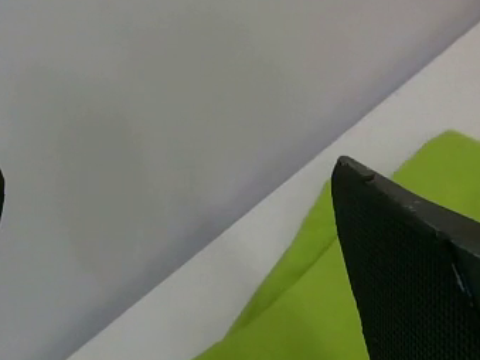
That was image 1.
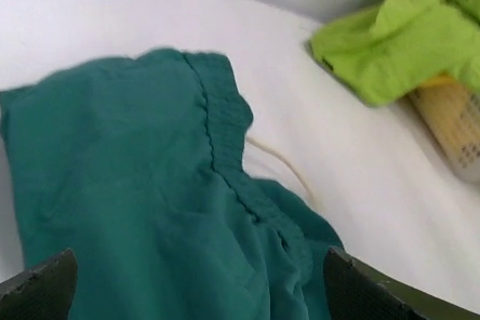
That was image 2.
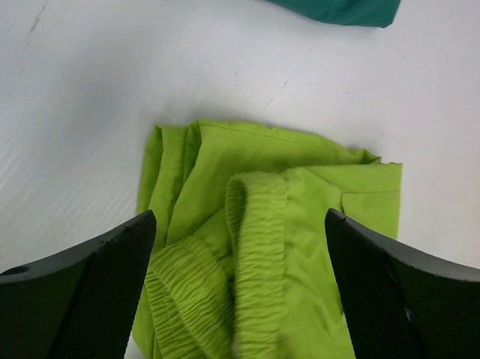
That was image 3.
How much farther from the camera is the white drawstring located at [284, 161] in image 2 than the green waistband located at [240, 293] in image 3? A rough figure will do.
28 centimetres
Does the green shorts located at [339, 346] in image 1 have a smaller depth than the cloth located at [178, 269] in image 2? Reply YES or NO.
NO
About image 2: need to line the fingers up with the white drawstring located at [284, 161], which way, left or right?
Right
